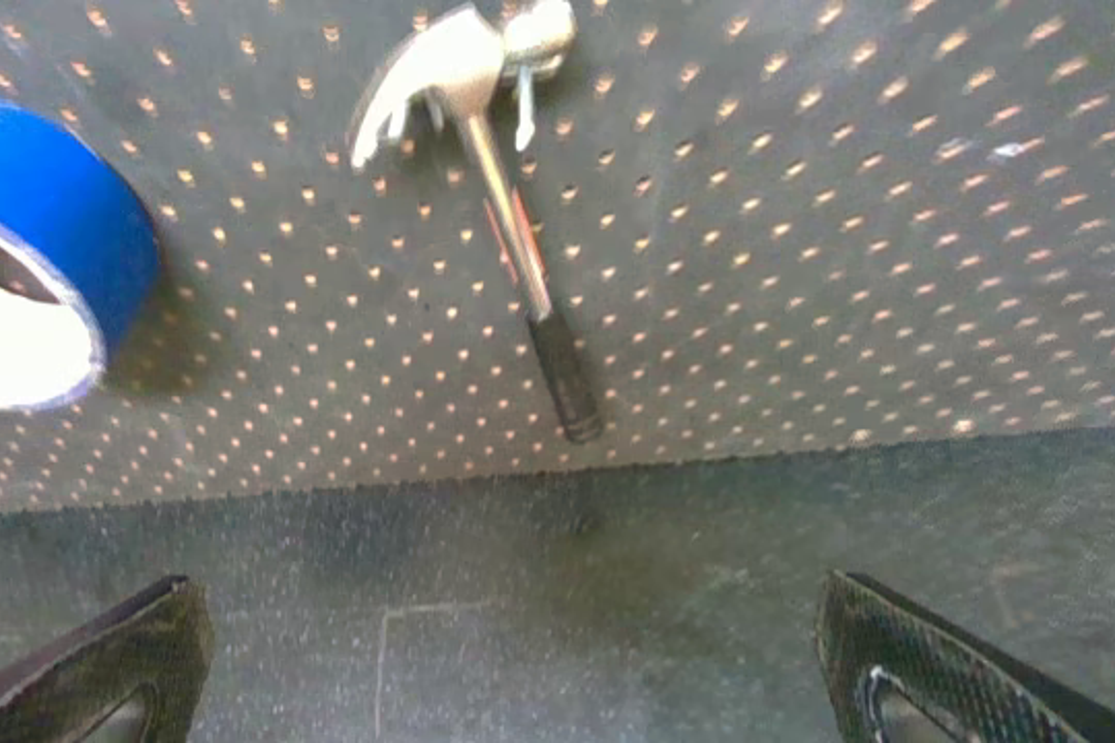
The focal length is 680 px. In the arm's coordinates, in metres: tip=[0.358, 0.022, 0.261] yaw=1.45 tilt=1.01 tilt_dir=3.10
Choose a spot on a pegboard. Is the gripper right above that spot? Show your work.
Pegboard: pixel (930, 230)
Where the gripper would land: (585, 704)
Error right in the image ≈ 0.138 m
Error up in the image ≈ 0.151 m
Image right, in the arm's axes = (cos(yaw), sin(yaw)) = (cos(1.45), sin(1.45)) = (0.121, 0.993)
Image up, in the arm's axes = (-sin(yaw), cos(yaw)) = (-0.993, 0.121)
Move = error right × image right + error up × image up = 0.138 × (0.121, 0.993) + 0.151 × (-0.993, 0.121) = (-0.133, 0.155) m
New position = tip + move = (0.358, 0.022) + (-0.133, 0.155) = (0.225, 0.177) m
Distance to move = √((-0.133)² + 0.155²) = 0.204 m
Lined up (within 0.02 m)? 0.204 ≥ 0.02, so no
